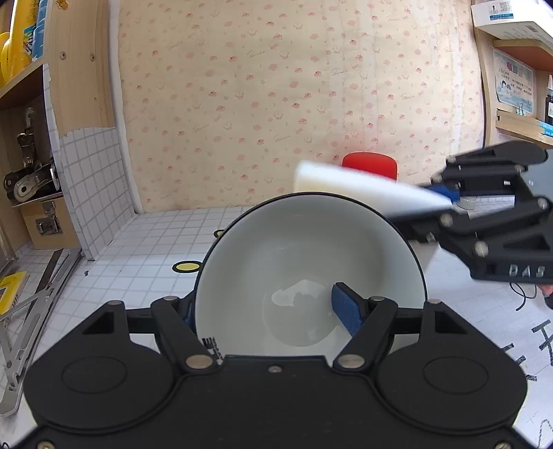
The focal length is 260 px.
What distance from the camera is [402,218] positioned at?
132 millimetres

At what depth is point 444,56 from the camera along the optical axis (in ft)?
0.865

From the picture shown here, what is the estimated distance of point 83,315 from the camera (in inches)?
7.07

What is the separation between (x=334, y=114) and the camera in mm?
323

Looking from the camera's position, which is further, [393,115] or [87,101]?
[393,115]

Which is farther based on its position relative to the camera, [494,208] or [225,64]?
[494,208]

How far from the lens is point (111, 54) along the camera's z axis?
259 mm

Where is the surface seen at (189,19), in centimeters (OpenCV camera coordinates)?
(-11.3, -27.6, 24.7)

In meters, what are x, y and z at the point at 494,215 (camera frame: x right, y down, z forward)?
(0.110, -0.005, 0.093)

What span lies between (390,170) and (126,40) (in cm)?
41.2

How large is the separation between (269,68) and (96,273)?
328 millimetres

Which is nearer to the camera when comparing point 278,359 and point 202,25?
point 278,359

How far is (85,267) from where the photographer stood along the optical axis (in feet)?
0.812

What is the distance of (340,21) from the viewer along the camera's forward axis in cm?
25.1

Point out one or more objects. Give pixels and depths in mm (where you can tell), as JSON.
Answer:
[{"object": "bowl", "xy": [304, 249]}, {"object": "white tiled table", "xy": [138, 249], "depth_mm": 283}, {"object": "metal folding stand", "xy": [31, 311]}, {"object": "sponge", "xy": [349, 187], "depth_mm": 143}]

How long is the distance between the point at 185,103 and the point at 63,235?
258 mm

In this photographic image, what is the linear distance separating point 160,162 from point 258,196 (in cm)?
15.7

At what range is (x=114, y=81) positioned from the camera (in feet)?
0.917
